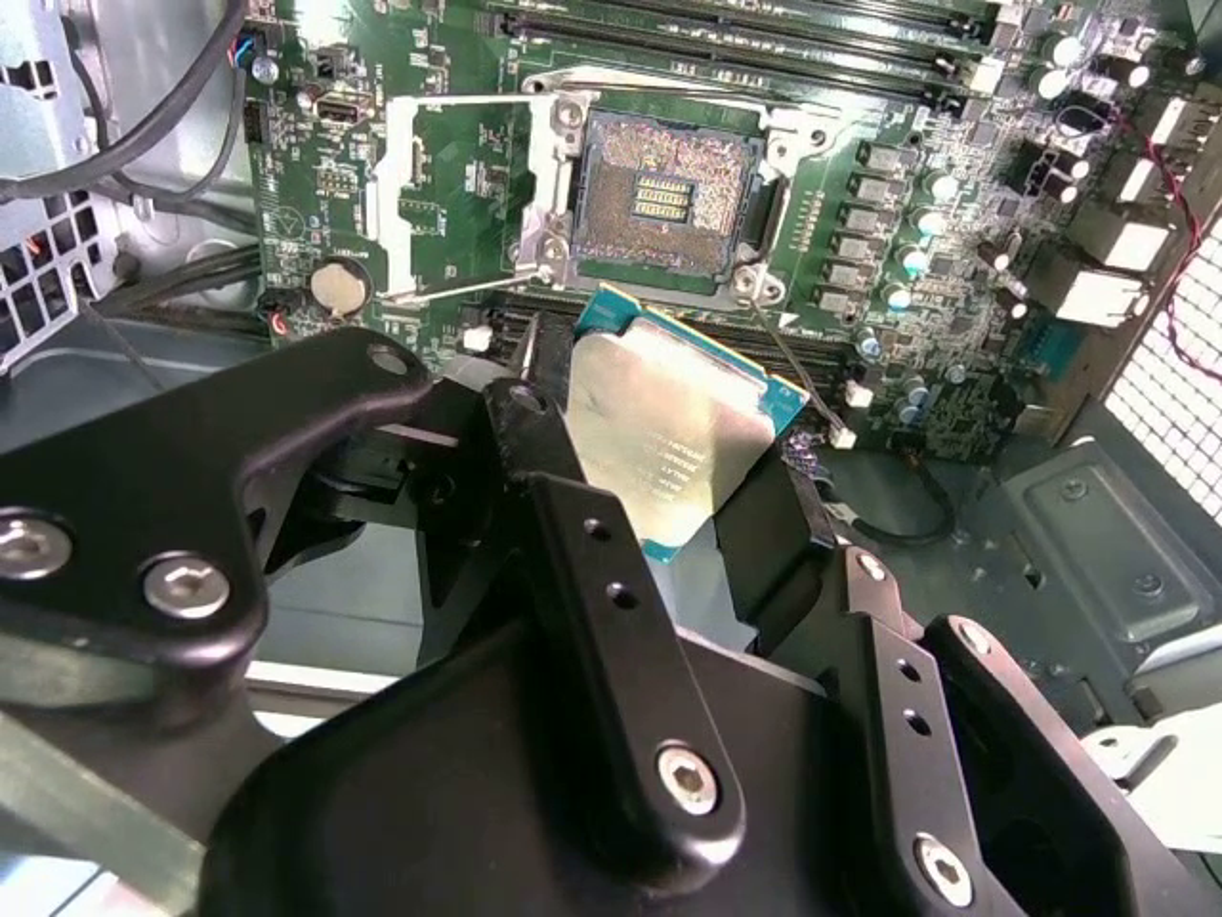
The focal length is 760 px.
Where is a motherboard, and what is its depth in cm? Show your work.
Pixel: (913, 190)
Endpoints: (260, 231), (1175, 231)
Size in pixels = 1175 − 260 = 915 px
Physical size ≈ 30.9 cm
Depth = focal length × physical size ÷ size in pixels = 760 × 30.9 ÷ 915 = 25.7 cm
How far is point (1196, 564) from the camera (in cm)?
21.3
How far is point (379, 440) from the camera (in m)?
0.103
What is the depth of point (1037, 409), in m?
0.281
